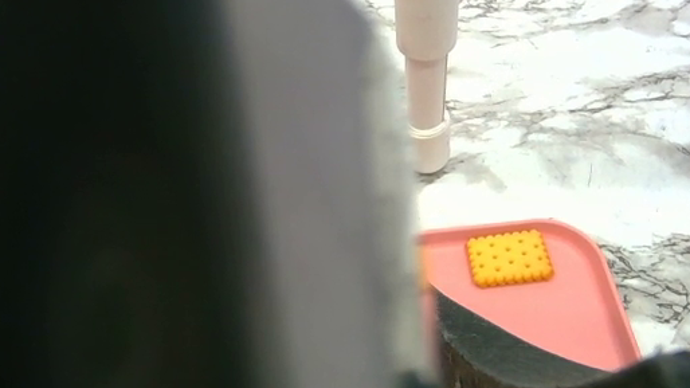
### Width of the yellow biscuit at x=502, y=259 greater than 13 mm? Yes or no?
Yes

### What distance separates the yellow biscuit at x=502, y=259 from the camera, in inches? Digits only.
12.8

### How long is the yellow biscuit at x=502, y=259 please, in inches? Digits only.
1.8

